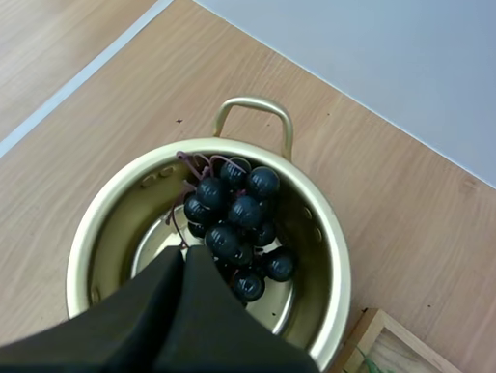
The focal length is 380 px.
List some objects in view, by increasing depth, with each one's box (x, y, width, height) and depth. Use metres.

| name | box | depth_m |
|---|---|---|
| black grape bunch | [166, 152, 130, 152] | 0.234 |
| gold metal pot | [67, 97, 284, 273] | 0.259 |

